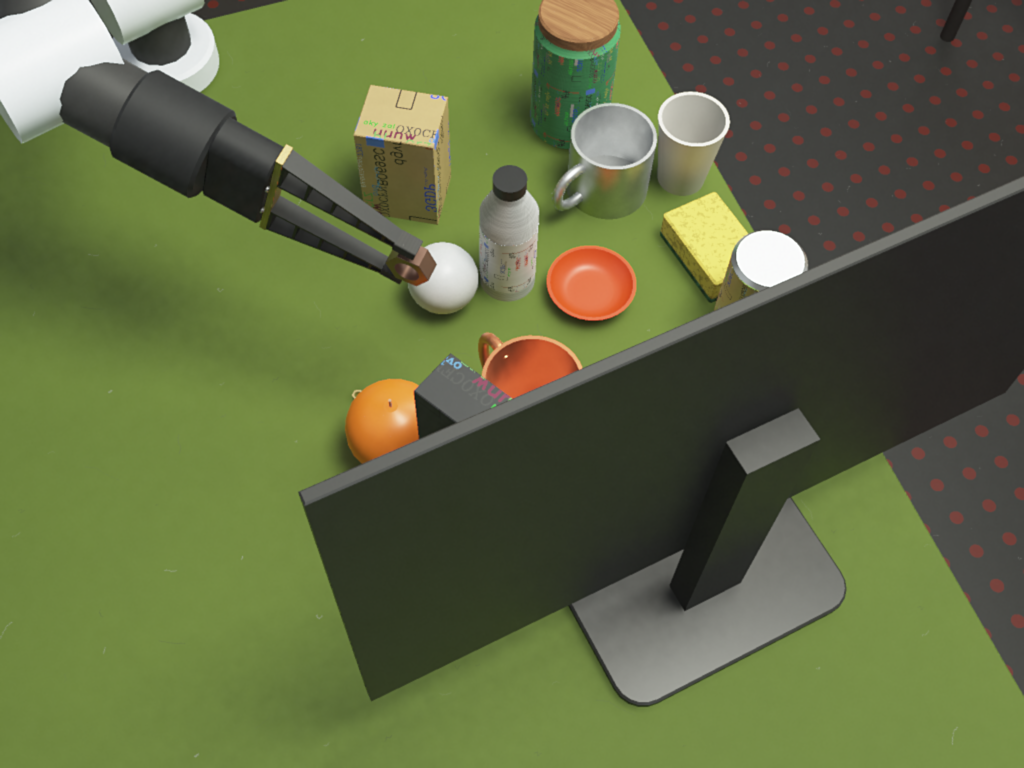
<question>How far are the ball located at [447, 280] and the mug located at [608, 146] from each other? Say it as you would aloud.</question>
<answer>two hundred fifty-five millimetres</answer>
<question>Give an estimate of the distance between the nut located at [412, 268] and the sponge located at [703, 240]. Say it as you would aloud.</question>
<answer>three hundred thirty-four millimetres</answer>
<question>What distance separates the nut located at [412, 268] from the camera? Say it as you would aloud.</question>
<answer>nine hundred twenty-eight millimetres</answer>
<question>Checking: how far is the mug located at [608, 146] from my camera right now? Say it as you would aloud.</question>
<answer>one thousand two hundred five millimetres</answer>
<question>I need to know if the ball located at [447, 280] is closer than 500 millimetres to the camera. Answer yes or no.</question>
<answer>no</answer>
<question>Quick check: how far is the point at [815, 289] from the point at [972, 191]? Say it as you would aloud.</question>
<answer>one thousand six hundred forty-two millimetres</answer>
